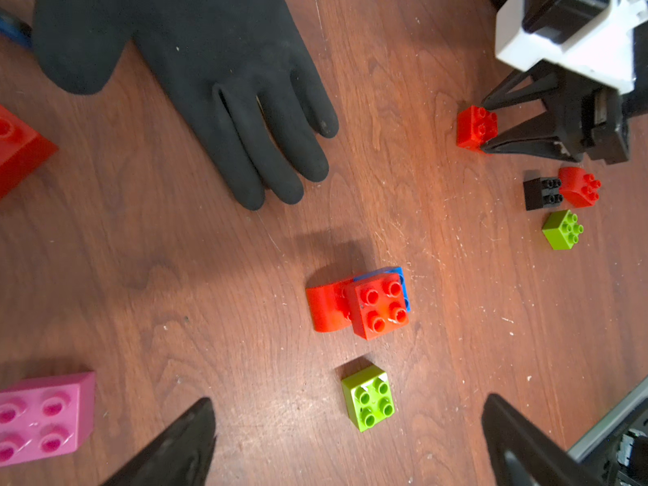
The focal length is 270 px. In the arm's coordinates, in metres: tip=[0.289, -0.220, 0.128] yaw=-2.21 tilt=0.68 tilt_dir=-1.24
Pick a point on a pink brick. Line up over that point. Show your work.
Pink brick: pixel (42, 410)
Spot straight below the gripper: (286, 333)
Error right in the picture ~ -0.121 m
Error up in the picture ~ -0.019 m
Picture right, in the arm's axes = (cos(yaw), sin(yaw)) = (cos(-2.21), sin(-2.21)) = (-0.597, -0.803)
Picture up, in the arm's axes = (-sin(yaw), cos(yaw)) = (0.803, -0.597)
Move = error right * picture right + error up * picture up = -0.121 * (-0.597, -0.803) + (-0.019) * (0.803, -0.597) = (0.057, 0.109) m
Goal = tip + move = (0.289, -0.220) + (0.057, 0.109) = (0.346, -0.111) m
Distance to move = sqrt(0.057**2 + 0.109**2) = 0.123 m
Lined up before moving (within 0.02 m)? 0.123 >= 0.02, so no
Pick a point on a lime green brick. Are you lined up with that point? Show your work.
Lime green brick: pixel (366, 387)
Spot straight below the gripper: (286, 333)
Error right in the picture ~ 0.057 m
Error up in the picture ~ -0.038 m
Picture right, in the arm's axes = (cos(yaw), sin(yaw)) = (cos(-2.21), sin(-2.21)) = (-0.597, -0.803)
Picture up, in the arm's axes = (-sin(yaw), cos(yaw)) = (0.803, -0.597)
Move = error right * picture right + error up * picture up = 0.057 * (-0.597, -0.803) + (-0.038) * (0.803, -0.597) = (-0.065, -0.023) m
Goal = tip + move = (0.289, -0.220) + (-0.065, -0.023) = (0.224, -0.243) m
Distance to move = sqrt((-0.065)**2 + (-0.023)**2) = 0.069 m
Lined up (within 0.02 m)? 0.069 >= 0.02, so no
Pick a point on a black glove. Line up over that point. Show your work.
Black glove: pixel (223, 51)
Spot straight below the gripper: (286, 333)
Error right in the picture ~ -0.047 m
Error up in the picture ~ 0.173 m
Picture right, in the arm's axes = (cos(yaw), sin(yaw)) = (cos(-2.21), sin(-2.21)) = (-0.597, -0.803)
Picture up, in the arm's axes = (-sin(yaw), cos(yaw)) = (0.803, -0.597)
Move = error right * picture right + error up * picture up = -0.047 * (-0.597, -0.803) + 0.173 * (0.803, -0.597) = (0.167, -0.066) m
Goal = tip + move = (0.289, -0.220) + (0.167, -0.066) = (0.456, -0.286) m
Distance to move = sqrt(0.167**2 + (-0.066)**2) = 0.180 m
Lined up before moving (within 0.02 m)? 0.180 >= 0.02, so no
